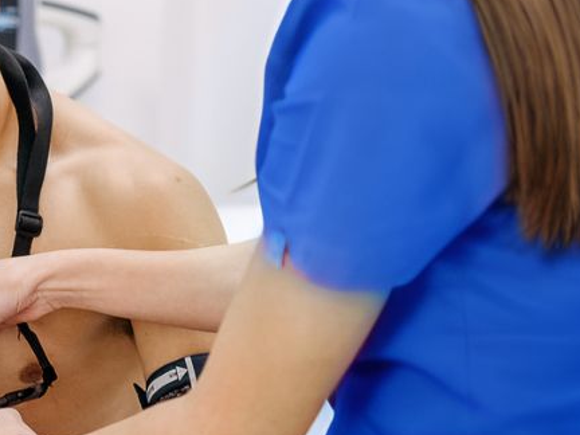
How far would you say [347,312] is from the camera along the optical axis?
747 millimetres

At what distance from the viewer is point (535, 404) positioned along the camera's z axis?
811 millimetres

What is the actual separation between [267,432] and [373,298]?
0.33ft

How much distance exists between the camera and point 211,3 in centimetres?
342

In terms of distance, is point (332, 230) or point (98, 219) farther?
point (98, 219)

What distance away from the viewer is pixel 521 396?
2.64 ft

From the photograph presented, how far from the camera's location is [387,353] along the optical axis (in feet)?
2.65

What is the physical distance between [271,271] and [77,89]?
94.4 inches

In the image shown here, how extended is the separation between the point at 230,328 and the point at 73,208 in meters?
0.54

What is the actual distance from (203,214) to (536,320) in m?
0.54

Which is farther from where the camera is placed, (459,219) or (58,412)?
(58,412)

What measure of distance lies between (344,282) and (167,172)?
0.59 meters

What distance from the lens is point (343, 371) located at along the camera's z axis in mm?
769

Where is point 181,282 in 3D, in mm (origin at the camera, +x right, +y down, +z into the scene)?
(-88, 53, 1085)

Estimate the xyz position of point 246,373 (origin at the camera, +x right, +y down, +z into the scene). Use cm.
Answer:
(-2, 9, 76)

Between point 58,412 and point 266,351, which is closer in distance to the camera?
point 266,351

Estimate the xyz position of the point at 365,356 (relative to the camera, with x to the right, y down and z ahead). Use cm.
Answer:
(4, 8, 83)

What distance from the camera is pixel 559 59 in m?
0.74

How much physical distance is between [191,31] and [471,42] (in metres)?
2.69

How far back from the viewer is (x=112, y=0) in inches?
123

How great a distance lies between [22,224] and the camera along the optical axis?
46.7 inches
